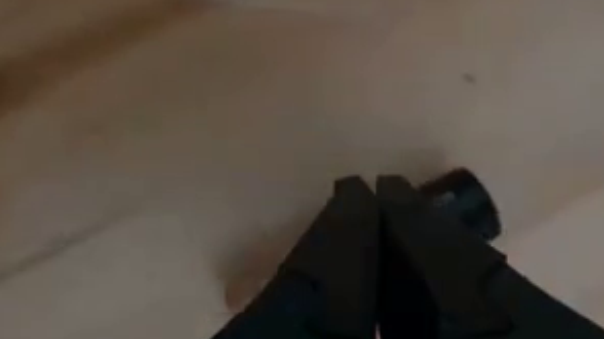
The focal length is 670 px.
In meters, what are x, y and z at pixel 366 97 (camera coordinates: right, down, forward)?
(0.011, -0.012, 0.112)

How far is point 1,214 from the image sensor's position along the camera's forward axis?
102 mm

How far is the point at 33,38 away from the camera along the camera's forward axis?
9.3 centimetres

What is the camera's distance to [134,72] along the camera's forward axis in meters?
0.099

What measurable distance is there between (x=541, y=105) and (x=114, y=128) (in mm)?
77

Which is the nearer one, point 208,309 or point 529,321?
point 529,321

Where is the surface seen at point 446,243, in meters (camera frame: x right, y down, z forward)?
(0.017, 0.009, 0.081)

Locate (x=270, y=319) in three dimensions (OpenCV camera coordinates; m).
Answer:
(-0.003, 0.014, 0.065)

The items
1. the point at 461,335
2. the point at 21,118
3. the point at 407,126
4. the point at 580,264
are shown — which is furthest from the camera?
the point at 580,264

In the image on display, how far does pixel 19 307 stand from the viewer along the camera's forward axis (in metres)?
0.109

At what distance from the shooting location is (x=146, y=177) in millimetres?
107

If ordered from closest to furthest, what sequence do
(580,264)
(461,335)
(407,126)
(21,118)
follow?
(461,335) < (21,118) < (407,126) < (580,264)

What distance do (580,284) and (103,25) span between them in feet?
0.366

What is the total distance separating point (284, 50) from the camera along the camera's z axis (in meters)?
0.105

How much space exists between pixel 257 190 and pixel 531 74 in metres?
0.054

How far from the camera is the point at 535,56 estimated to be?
0.392 feet

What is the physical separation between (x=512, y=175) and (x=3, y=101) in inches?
3.57

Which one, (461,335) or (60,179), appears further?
(60,179)

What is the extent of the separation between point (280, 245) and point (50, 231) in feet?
0.126

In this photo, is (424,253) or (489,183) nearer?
(424,253)

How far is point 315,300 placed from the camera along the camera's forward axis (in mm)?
68

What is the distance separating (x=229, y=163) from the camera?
0.360 ft
